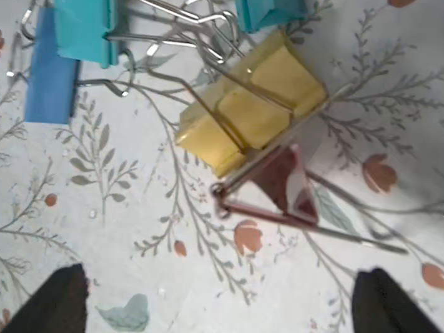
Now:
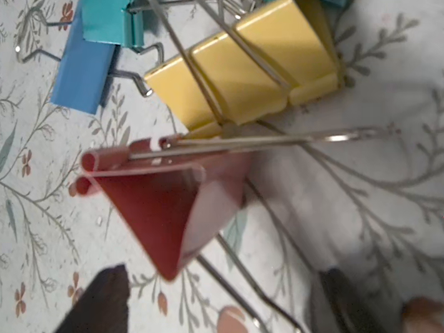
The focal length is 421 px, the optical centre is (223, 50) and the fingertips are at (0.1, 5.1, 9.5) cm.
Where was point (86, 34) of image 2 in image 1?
[60, 51]
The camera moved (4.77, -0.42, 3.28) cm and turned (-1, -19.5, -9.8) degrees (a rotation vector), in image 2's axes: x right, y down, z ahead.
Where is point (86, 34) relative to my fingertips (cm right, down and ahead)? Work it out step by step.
In image 1: (60, 51)
Lens distortion: small
Corrected for the turn = (60, 51) rotated by (1, 19.5, 9.8) degrees = (213, 30)
Disparity in x = 213 - 86 = 127 px
Pixels from centre = 213 - 223 = -10 px
Depth = (focal length * move right - pixels from centre * move ahead) / disparity = (421 * 4.77 - (-10) * 3.28) / 127 = (2008.17 - (-32.8)) / 127 = 2040.97 / 127 = 16.1 cm
Right of the camera = (x - centre x) * depth / focal length = (86 - 223) * 16.1 / 421 = -5.2 cm
Down from the camera = (y - centre y) * depth / focal length = (34 - 50) * 16.1 / 421 = -0.6 cm
Offset = (right, down, depth) - fingertips = (-5.2, -0.6, 16.1) - (0.1, 5.1, 9.5) = (-5.3, -5.7, 6.6) cm
Between the fingers? no
